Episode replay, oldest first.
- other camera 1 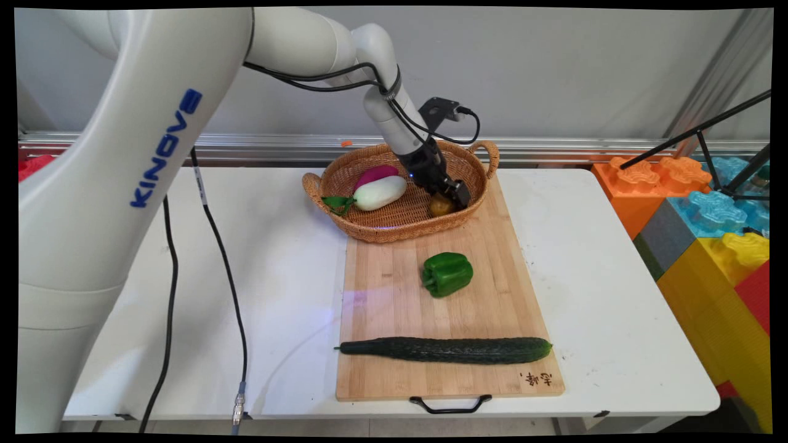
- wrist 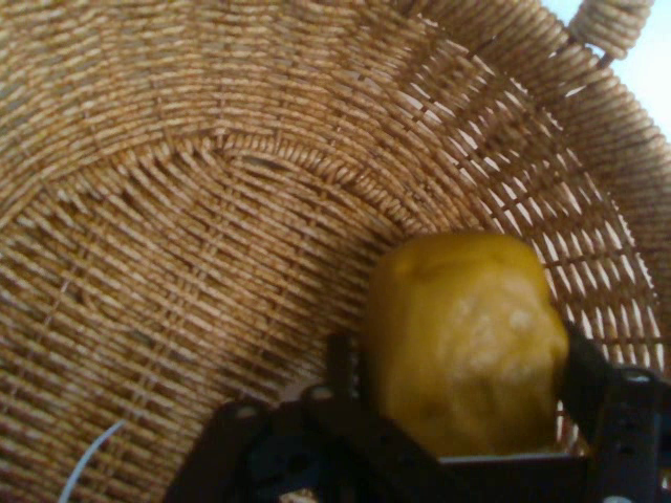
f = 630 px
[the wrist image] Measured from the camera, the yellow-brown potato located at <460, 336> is 169 mm away.
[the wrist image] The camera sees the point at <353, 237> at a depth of 218 mm.
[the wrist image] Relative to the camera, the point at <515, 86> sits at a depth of 188 mm.
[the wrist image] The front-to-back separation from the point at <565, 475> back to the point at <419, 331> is 62 mm.
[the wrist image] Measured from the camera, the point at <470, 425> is 166 mm away.
